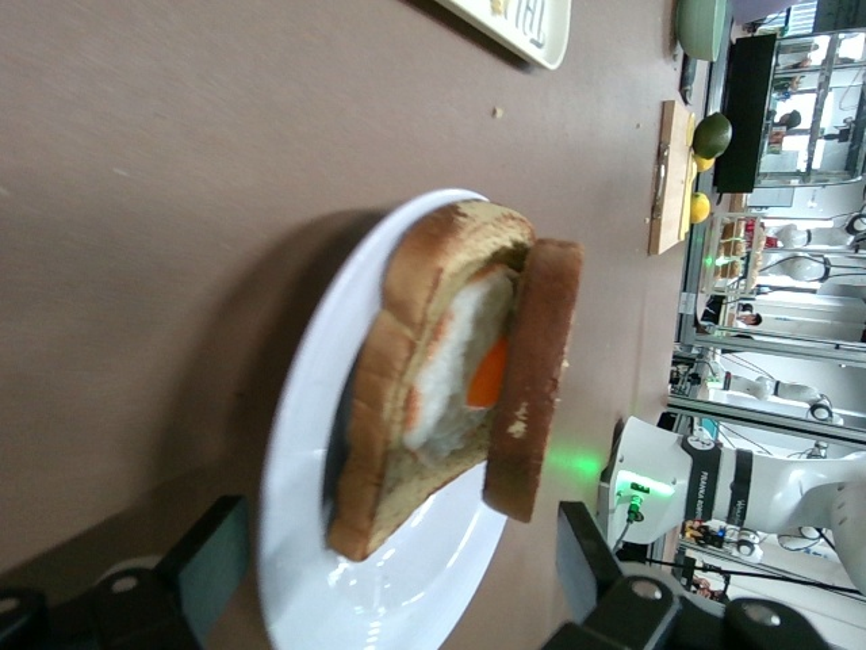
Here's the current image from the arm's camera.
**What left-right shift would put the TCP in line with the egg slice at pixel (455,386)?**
0.7 inches to the right.

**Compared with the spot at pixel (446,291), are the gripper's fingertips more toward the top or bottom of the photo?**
Bottom.

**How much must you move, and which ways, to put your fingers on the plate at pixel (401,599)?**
0.3 inches to the left, 2.7 inches down, 2.8 inches forward.

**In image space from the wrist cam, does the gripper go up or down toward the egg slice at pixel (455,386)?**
Up.

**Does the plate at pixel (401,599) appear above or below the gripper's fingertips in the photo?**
Below.

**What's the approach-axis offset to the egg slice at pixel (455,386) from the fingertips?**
1.9 inches.

